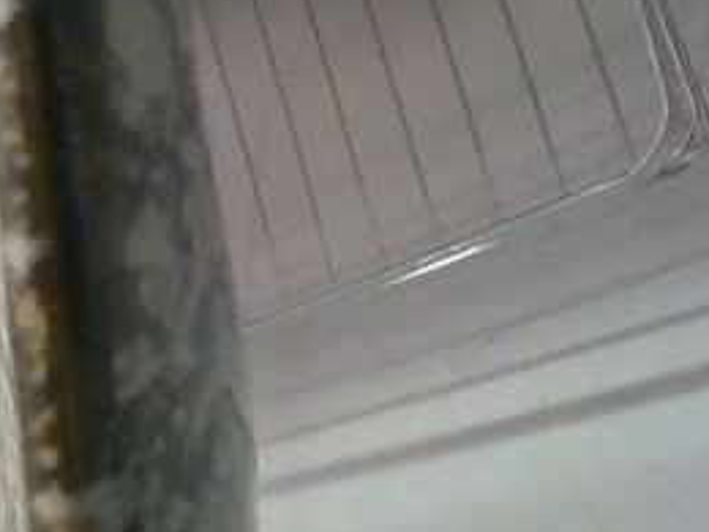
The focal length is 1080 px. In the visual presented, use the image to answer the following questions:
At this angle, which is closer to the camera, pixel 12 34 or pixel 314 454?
pixel 12 34

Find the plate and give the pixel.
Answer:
(107,312)

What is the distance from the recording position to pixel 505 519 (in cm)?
48.3

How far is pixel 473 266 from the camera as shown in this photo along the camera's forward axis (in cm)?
49.3

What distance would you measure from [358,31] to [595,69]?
11.6cm

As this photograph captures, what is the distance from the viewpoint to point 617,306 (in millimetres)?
456

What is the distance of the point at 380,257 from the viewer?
1.701 feet

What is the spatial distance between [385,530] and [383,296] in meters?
0.112

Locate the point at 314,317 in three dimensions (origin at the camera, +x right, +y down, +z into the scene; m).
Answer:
(-0.021, 0.026, 0.542)

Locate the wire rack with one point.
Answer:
(462,94)

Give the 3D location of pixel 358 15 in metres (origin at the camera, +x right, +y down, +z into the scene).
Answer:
(0.001, -0.118, 0.513)

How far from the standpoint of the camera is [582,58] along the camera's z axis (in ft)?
1.491

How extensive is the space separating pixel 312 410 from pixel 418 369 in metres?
0.066

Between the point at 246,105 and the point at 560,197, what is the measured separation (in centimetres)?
17.8

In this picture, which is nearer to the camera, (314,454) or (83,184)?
(83,184)

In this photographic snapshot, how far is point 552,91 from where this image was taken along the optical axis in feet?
1.516

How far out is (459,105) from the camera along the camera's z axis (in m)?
0.485

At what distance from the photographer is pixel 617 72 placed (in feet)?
1.472

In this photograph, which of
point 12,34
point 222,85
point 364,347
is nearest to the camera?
point 12,34
